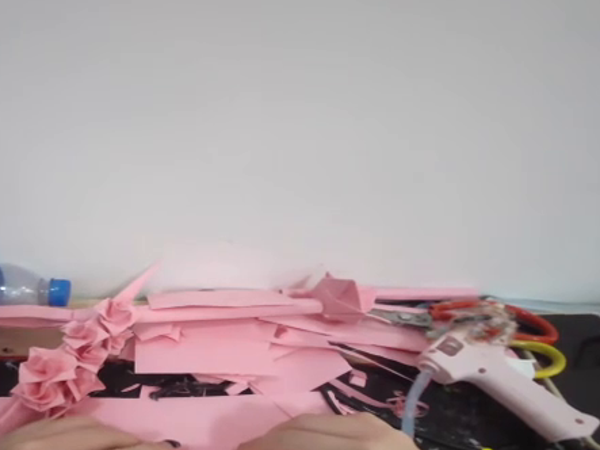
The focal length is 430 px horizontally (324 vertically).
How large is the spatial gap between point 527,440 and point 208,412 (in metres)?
0.23

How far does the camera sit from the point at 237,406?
279mm

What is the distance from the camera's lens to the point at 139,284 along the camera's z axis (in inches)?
12.49

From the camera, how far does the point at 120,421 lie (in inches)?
9.45

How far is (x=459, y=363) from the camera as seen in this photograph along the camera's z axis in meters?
0.33

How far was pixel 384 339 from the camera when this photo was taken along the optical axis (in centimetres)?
38.3

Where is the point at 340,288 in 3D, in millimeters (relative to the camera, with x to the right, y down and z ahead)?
(31, 66, 352)

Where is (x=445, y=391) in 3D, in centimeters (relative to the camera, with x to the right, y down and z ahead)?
(11.6, 17.6, 35.5)

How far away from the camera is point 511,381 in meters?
0.33

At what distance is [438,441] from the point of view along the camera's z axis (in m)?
0.30

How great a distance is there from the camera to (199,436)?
0.24m

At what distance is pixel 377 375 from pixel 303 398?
7.5cm

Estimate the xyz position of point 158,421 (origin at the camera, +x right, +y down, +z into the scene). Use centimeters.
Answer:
(-9.1, 17.5, 24.8)

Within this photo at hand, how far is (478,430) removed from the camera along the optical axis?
323 millimetres
